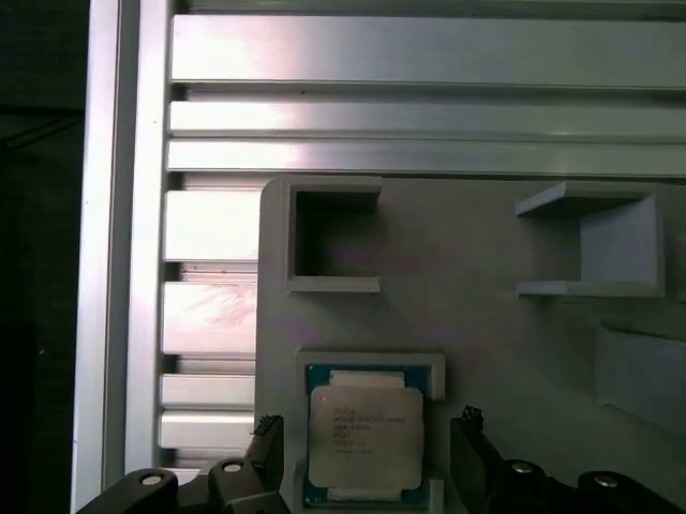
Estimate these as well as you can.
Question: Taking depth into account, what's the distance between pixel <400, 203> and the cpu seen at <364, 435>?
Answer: about 0.093 metres

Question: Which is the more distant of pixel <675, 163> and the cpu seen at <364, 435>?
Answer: pixel <675, 163>

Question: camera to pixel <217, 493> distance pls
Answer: about 0.099 metres

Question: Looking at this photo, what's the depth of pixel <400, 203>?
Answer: about 0.179 metres

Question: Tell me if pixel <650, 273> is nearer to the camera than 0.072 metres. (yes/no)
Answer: no

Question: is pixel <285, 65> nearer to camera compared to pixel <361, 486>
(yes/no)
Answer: no

